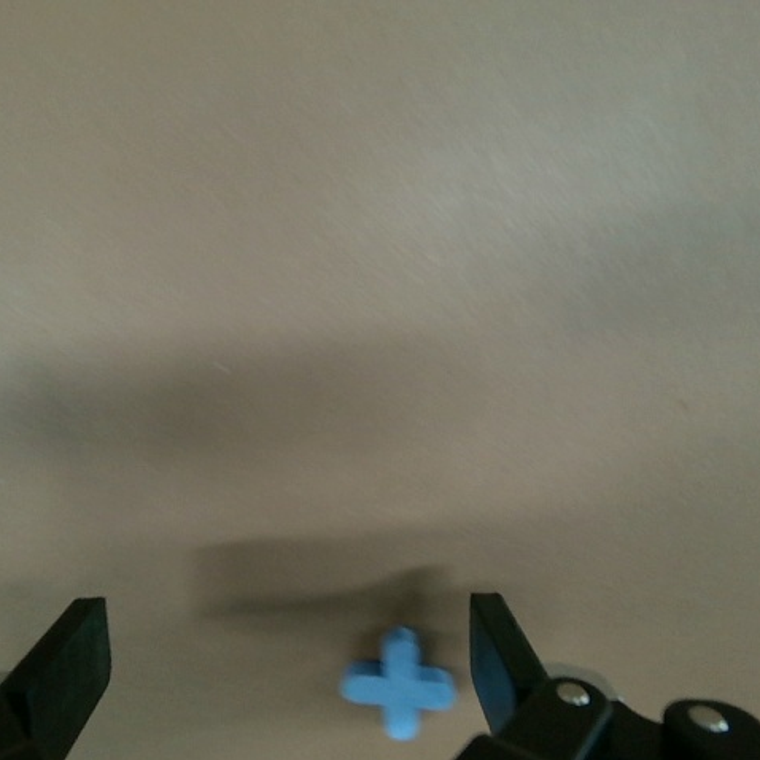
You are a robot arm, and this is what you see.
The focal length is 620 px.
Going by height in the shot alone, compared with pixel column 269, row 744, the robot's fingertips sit higher.
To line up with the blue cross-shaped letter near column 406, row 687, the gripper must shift right.
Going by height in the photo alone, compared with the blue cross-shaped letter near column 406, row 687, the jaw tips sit higher.
